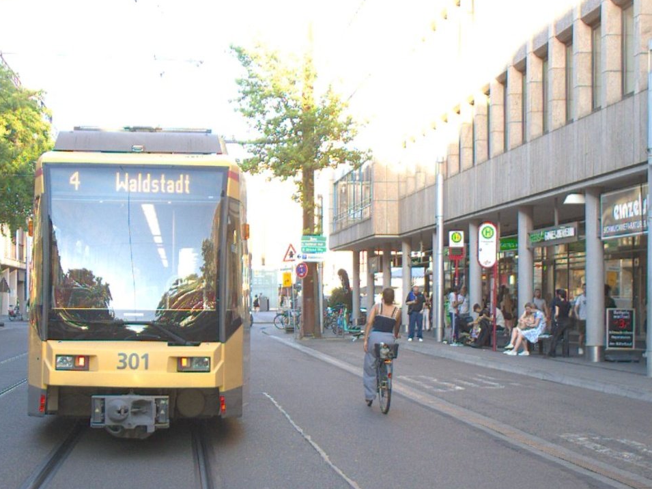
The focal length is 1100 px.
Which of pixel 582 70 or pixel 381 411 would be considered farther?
pixel 582 70

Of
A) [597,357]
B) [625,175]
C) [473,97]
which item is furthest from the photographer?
[473,97]

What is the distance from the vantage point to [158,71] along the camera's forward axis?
2397 cm

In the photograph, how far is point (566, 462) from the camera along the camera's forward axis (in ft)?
37.4

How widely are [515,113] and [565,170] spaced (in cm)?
460

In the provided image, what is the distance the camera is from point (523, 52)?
30266mm

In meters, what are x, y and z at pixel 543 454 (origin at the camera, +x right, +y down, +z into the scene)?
(2.32, 2.15, 11.95)

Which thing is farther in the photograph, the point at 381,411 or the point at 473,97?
the point at 473,97

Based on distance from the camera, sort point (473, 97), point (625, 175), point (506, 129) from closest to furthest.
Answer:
point (625, 175)
point (506, 129)
point (473, 97)

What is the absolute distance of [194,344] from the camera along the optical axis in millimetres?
10792

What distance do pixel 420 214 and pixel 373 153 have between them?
3073 mm

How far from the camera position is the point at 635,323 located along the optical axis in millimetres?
25854

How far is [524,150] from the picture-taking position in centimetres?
2987

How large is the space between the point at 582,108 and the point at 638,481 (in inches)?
659

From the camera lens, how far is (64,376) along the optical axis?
410 inches

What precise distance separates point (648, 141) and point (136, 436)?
14610 mm

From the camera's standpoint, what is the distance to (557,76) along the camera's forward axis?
1090 inches

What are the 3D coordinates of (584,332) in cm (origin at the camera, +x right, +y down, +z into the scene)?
(669, 219, 2923)

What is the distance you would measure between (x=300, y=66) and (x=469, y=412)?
2758 centimetres

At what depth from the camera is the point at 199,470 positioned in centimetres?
988

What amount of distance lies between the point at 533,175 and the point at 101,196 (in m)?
19.5

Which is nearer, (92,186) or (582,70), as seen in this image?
(92,186)

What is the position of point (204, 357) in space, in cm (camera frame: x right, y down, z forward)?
(-118, 105, 1060)
